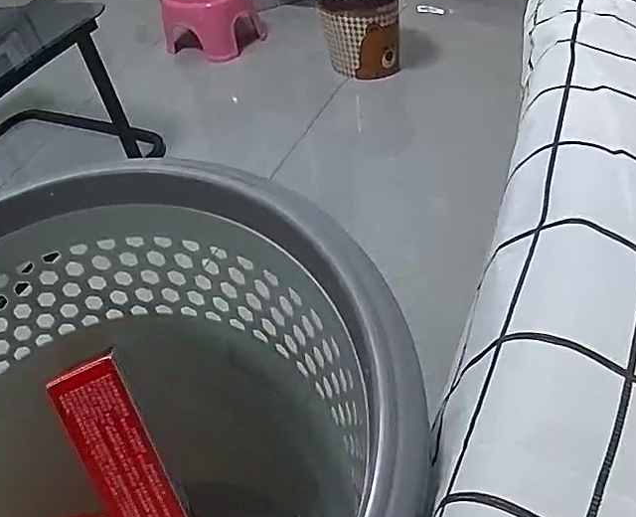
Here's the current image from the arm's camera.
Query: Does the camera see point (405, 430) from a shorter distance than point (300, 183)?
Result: Yes
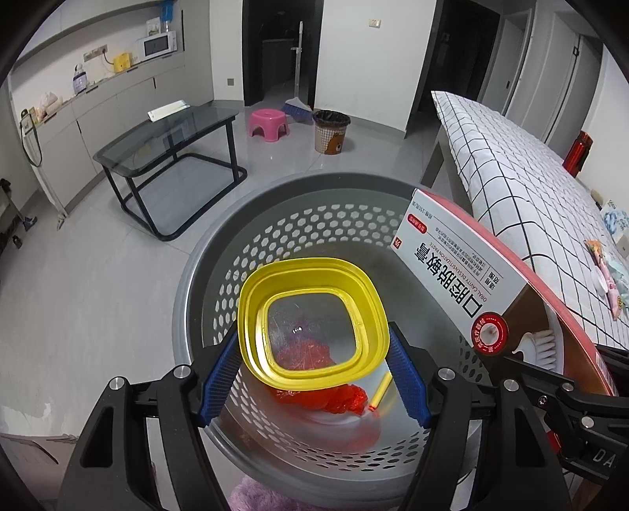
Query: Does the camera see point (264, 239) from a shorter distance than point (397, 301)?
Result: Yes
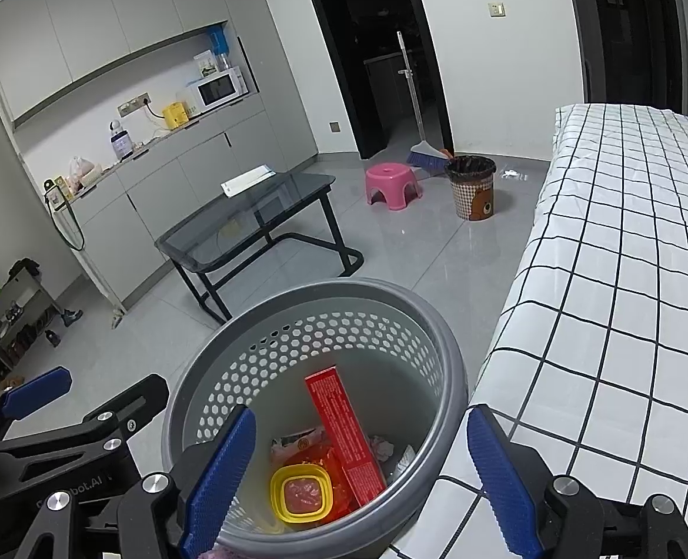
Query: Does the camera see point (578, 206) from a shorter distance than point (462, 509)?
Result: No
